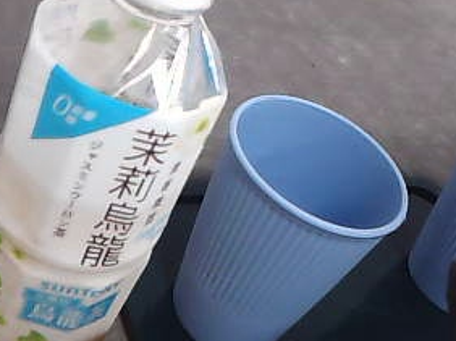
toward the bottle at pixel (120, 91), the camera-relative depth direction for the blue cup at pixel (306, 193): closer
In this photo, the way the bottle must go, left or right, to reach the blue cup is right.
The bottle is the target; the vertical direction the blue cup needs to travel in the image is up.
